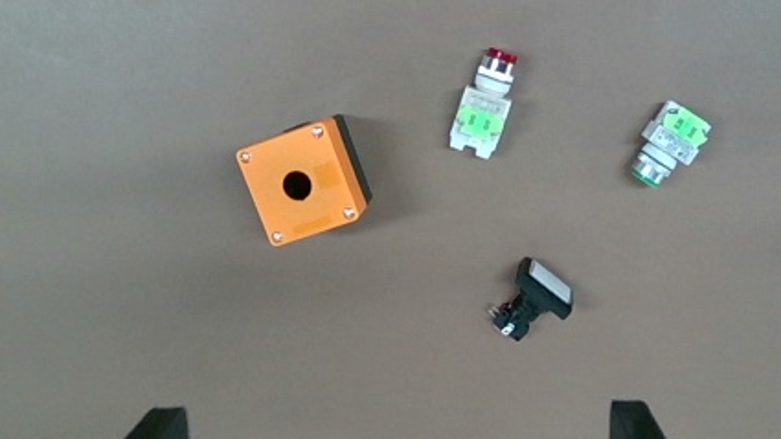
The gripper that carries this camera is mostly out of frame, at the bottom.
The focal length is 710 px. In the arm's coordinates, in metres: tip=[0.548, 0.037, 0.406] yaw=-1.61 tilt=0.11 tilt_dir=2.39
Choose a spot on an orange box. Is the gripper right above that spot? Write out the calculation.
Orange box: pixel (305, 179)
Where the gripper would land: (471, 144)
Offset right in the picture ≈ -0.120 m
Offset up in the picture ≈ -0.019 m
Picture right, in the arm's axes = (cos(yaw), sin(yaw)) = (cos(-1.61), sin(-1.61)) = (-0.039, -0.999)
Picture up, in the arm's axes = (-sin(yaw), cos(yaw)) = (0.999, -0.039)
Move = offset right × picture right + offset up × picture up = -0.120 × (-0.039, -0.999) + (-0.019) × (0.999, -0.039) = (-0.014, 0.121) m
Goal = tip + move = (0.548, 0.037) + (-0.014, 0.121) = (0.534, 0.158) m
Length of the move = √((-0.014)² + 0.121²) = 0.122 m
Lined up (within 0.02 m)? 0.122 ≥ 0.02, so no
